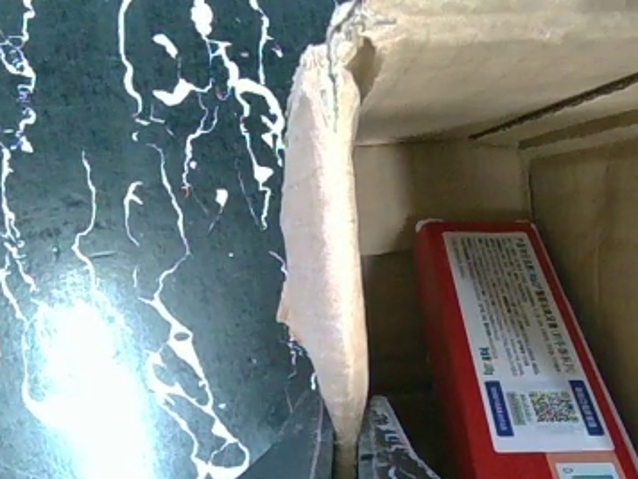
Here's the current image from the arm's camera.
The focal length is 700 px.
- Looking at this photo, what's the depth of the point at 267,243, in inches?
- 13 inches
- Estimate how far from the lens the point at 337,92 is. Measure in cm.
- 11 centimeters
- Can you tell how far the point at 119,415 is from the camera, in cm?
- 32 centimeters
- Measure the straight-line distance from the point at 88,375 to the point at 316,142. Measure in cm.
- 24 centimeters
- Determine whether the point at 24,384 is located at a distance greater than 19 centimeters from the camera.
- yep
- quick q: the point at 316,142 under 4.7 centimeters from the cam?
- nope
